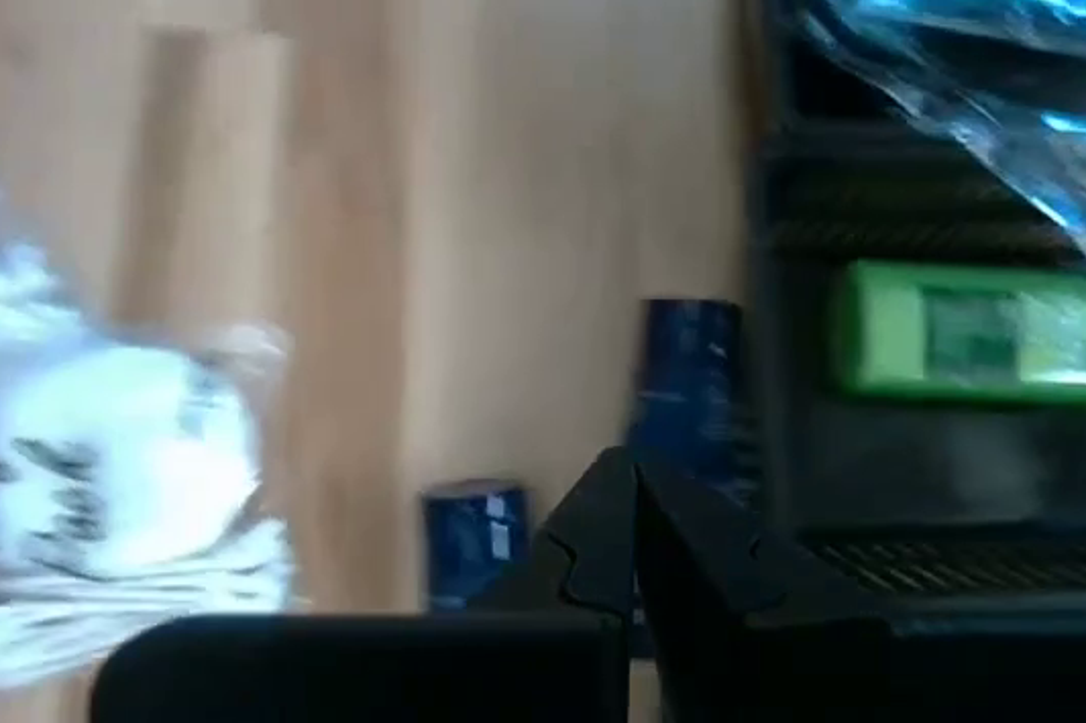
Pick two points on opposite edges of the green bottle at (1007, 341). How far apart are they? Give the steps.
Physical size ≈ 3.6 cm
Edges: (1004, 399), (1011, 269)
Size in the image = √((1011 - 1004)² + (399 - 269)²) = 130 px
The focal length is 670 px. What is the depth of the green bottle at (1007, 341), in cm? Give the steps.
Distance from the camera = focal length × physical size / size in the image = 670 × 3.6 / 130 = 18.6 cm
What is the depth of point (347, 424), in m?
0.191
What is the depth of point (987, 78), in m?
0.156
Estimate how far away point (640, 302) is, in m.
0.203
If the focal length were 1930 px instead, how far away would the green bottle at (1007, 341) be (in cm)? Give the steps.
Distance from the camera = focal length × physical size / size in the image = 1930 × 3.6 / 130 = 53.4 cm
